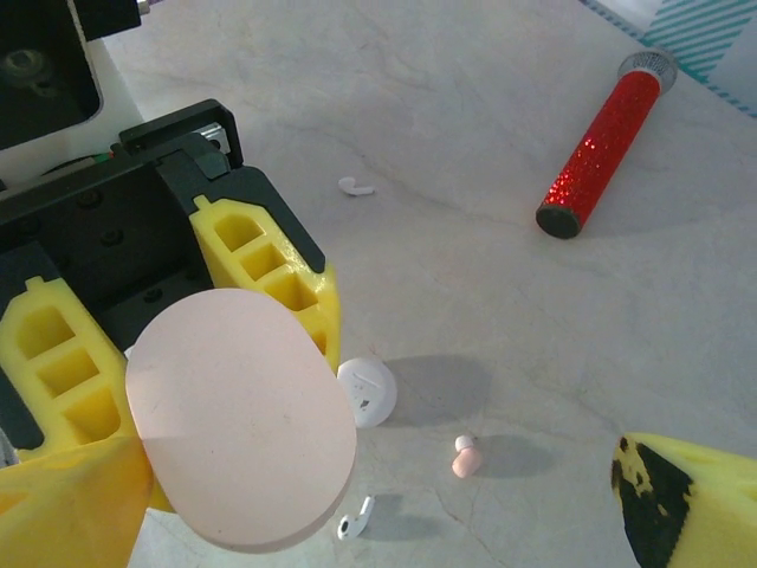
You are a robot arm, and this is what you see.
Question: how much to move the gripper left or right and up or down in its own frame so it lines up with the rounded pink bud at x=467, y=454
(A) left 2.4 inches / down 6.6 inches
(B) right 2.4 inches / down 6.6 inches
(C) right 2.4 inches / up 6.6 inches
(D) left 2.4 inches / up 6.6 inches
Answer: B

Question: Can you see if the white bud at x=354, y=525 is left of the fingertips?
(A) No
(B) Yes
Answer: B

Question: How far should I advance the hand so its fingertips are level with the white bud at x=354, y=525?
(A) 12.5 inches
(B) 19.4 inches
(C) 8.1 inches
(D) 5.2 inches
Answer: D

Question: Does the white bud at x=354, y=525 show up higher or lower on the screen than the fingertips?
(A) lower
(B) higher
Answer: A

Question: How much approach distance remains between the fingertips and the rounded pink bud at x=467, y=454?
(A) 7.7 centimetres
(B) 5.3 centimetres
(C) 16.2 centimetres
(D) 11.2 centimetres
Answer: C

